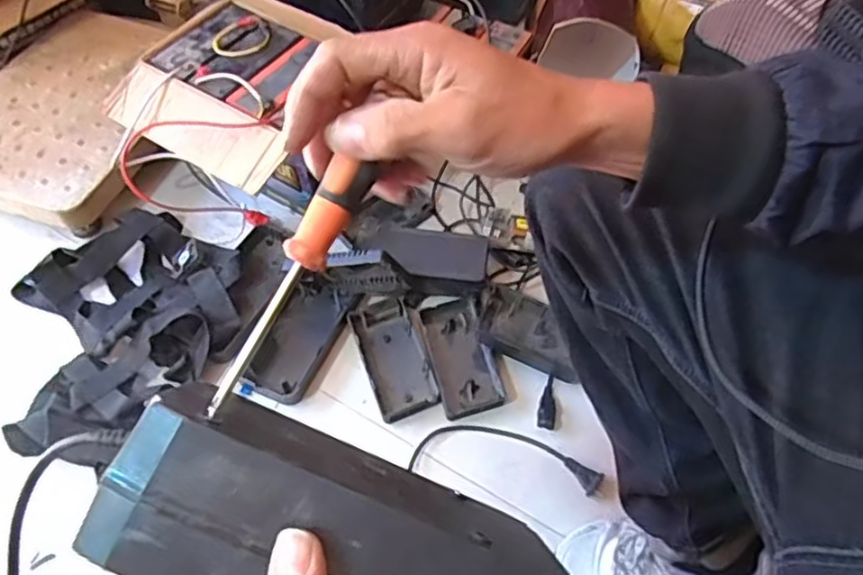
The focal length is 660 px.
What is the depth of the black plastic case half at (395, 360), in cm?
92.9
